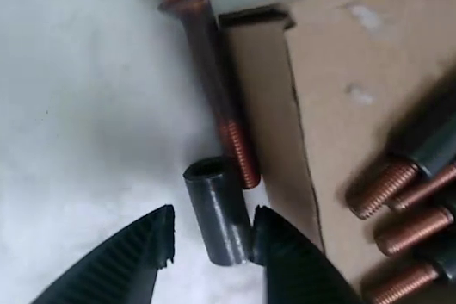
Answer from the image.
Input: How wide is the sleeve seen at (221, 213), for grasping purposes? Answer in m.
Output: 0.017 m
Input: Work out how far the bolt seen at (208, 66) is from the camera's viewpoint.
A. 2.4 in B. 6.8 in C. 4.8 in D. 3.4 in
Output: C.
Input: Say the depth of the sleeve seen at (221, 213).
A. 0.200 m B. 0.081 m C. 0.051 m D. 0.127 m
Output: D.
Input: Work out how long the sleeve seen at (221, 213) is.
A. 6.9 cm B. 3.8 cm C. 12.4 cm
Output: B.
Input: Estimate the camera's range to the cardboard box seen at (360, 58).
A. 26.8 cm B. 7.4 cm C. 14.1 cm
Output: C.
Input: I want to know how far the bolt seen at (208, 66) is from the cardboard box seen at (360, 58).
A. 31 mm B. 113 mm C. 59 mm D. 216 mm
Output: C.
